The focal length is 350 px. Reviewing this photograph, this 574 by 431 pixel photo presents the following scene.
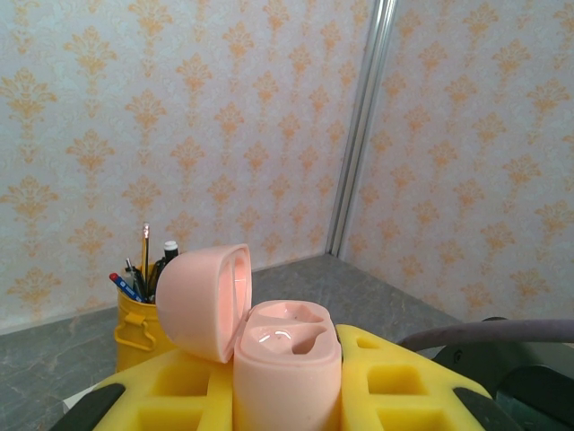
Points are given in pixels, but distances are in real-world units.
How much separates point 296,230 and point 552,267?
480 millimetres

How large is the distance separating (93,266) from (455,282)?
2.150 feet

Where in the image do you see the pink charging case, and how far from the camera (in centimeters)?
(285, 346), 7.0 centimeters

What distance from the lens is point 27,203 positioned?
0.439m

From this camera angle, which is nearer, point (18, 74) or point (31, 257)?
point (18, 74)

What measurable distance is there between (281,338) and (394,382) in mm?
23

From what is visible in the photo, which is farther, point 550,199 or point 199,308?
point 550,199

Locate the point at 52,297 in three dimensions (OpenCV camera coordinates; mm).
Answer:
(-324, 114, 492)

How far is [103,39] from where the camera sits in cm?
44.1

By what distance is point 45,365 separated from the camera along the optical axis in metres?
0.395

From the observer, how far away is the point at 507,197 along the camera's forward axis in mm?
626

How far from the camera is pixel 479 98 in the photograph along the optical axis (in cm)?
64.4

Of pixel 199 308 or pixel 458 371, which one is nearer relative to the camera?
pixel 199 308

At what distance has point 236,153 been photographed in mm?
630

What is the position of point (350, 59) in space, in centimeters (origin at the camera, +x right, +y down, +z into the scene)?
(14.5, -33.5, 75.2)

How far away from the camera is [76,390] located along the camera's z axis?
1.210 feet

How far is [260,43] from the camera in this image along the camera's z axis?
593 mm

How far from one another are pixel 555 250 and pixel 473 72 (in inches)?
13.55
